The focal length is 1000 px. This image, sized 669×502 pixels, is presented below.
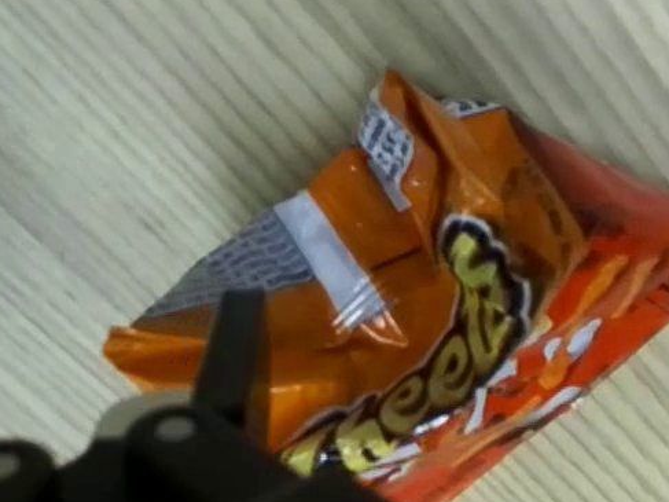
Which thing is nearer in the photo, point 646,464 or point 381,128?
point 381,128

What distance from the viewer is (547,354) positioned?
0.20 m

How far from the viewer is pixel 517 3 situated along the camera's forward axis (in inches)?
8.25

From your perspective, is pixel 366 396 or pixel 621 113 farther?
pixel 621 113

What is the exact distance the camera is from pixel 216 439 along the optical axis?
0.11 meters

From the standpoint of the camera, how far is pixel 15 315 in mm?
238

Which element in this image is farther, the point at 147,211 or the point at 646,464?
the point at 646,464

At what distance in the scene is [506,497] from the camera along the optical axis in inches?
10.46

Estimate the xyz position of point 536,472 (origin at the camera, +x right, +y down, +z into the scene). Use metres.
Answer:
(0.053, 0.057, 0.263)

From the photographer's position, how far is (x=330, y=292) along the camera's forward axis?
0.20 meters

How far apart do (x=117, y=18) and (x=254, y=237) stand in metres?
0.05

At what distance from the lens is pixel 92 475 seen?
115 millimetres

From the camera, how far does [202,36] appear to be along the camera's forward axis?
0.691ft

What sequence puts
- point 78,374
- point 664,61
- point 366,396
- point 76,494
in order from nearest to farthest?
point 76,494, point 366,396, point 664,61, point 78,374

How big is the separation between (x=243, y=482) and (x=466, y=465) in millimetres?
126

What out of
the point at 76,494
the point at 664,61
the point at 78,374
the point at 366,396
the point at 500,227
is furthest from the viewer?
the point at 78,374

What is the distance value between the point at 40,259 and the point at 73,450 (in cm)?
5.4

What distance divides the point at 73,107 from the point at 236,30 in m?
0.04

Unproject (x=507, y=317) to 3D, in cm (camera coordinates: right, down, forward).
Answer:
(2.9, 1.1, 16.5)

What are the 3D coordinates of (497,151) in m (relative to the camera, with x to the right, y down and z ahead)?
(0.031, -0.019, 0.187)

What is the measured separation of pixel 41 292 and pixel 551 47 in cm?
12.9

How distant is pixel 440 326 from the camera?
188 mm

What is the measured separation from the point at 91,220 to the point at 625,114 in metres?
0.12
